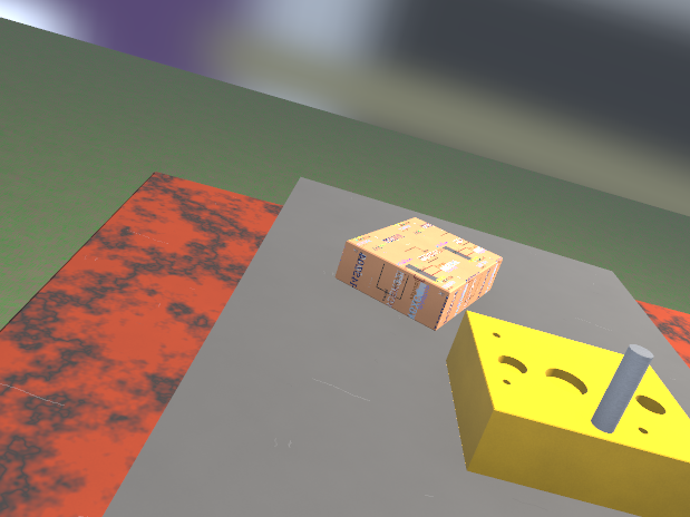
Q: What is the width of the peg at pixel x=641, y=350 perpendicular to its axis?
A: About 1.2 cm
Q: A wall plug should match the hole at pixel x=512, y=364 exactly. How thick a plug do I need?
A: About 1.7 cm
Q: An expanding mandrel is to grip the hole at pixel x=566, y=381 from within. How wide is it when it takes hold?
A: About 2.4 cm
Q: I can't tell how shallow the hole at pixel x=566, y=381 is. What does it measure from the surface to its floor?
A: About 0.6 cm
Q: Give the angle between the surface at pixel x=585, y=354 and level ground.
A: About 0 deg
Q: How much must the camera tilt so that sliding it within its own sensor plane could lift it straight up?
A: About 22 deg
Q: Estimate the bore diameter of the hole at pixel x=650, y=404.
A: About 1.7 cm
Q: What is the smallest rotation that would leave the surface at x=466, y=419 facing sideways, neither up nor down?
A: About 0 deg
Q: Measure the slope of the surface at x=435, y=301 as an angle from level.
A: About 90 deg
